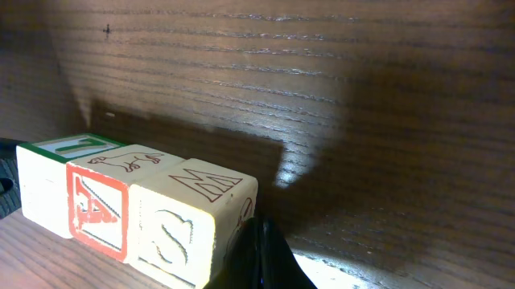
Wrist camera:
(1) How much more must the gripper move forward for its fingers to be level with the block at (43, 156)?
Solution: 0.5 inches
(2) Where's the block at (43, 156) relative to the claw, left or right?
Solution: left
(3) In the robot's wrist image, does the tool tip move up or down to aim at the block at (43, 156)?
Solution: up
